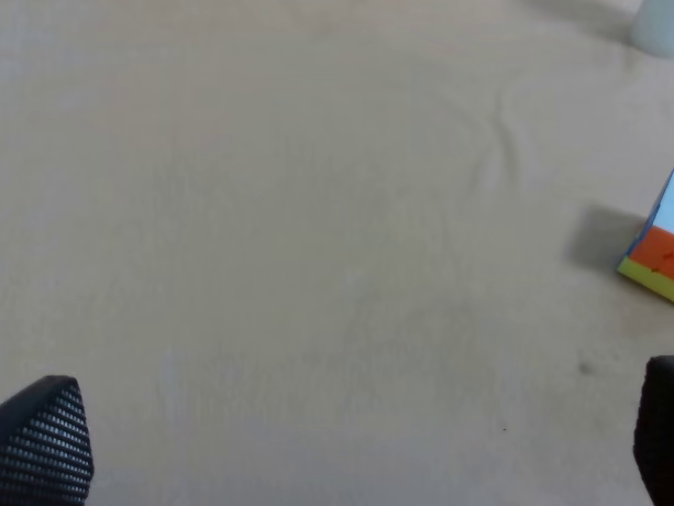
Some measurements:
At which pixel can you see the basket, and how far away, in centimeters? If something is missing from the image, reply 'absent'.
absent

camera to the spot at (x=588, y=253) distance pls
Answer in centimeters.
That's 44.3 cm.

